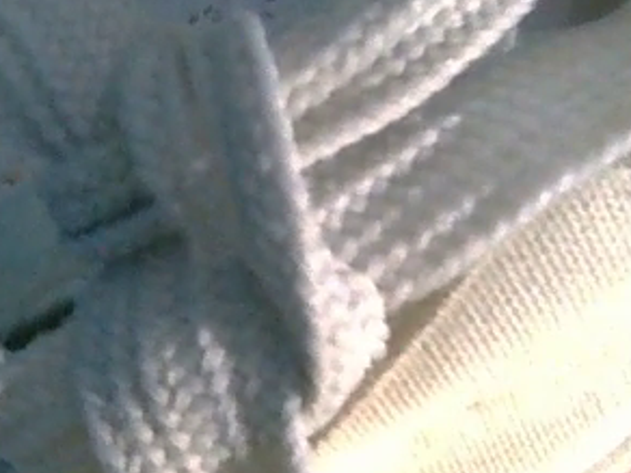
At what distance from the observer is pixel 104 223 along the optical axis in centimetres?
6.6

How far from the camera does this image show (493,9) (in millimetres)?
63

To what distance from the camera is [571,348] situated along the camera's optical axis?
0.288 feet

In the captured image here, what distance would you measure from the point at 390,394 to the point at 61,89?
0.139 feet

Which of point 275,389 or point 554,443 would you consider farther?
point 554,443

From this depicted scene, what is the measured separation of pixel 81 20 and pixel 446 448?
0.060 meters

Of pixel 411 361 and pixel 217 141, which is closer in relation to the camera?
pixel 217 141

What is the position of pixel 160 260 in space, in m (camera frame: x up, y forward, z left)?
(-0.002, 0.065, 0.012)

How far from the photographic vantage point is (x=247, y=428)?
63 millimetres

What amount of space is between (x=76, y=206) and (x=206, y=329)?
0.047 ft

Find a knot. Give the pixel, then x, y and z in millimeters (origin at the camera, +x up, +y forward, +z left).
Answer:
[122,186], at (4, 64, 15)

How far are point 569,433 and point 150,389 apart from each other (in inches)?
2.28

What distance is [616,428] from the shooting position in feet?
0.341

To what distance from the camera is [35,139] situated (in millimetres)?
66

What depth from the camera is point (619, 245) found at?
81mm

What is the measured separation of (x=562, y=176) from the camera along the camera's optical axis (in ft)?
0.213

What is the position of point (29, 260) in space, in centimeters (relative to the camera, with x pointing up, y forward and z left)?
(-0.3, 11.0, 3.8)
